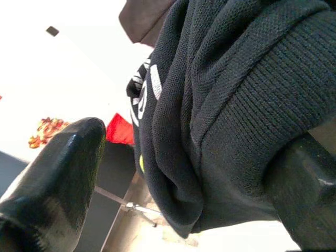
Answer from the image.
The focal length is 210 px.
Camera distance of the black garment at (x=221, y=105)?
=> 75 mm
Is the distance from the camera to point (x=93, y=180) smaller than the distance from the camera to point (x=199, y=157)? Yes or no?
=> Yes
Given point (x=75, y=206) and point (x=167, y=214), return the one farther from the camera.
=> Point (x=167, y=214)
How far back from the lens is point (x=309, y=204)?
=> 64 mm
Say how far point (x=167, y=214) is from the black garment at (x=221, y=105).
=> 96 mm
How far does point (x=264, y=108) lie from the point of view of this shot?
=> 65 mm
